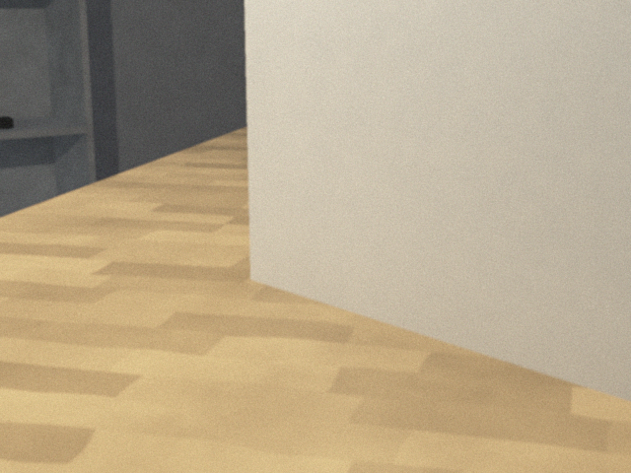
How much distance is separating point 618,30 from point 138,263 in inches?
9.65

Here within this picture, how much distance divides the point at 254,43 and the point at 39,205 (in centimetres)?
23.4

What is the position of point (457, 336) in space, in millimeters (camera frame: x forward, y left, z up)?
(333, -48, -34)

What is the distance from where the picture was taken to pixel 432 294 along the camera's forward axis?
0.34 metres

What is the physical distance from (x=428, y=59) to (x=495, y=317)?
0.09m

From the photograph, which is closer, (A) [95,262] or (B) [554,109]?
(B) [554,109]

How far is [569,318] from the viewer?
0.30 metres

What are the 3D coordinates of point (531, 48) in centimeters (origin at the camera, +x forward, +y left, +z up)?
(29.3, -6.4, 5.5)

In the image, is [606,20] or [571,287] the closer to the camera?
[606,20]

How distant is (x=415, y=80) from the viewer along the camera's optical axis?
0.33 metres

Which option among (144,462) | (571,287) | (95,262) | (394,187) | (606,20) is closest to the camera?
(144,462)

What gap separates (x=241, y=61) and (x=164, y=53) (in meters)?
0.23

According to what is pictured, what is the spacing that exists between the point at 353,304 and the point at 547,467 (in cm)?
13.5

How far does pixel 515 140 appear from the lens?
303 mm

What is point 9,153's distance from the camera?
7.435 ft

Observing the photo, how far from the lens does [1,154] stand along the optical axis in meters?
2.26

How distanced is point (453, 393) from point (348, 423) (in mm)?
38

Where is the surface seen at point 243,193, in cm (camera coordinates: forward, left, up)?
(60.3, 4.4, 2.6)

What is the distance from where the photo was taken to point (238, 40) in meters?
2.78

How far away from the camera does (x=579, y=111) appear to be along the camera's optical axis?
0.28 metres

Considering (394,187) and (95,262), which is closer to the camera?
(394,187)

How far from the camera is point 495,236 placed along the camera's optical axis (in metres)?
0.31

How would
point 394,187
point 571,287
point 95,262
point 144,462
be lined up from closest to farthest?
point 144,462, point 571,287, point 394,187, point 95,262
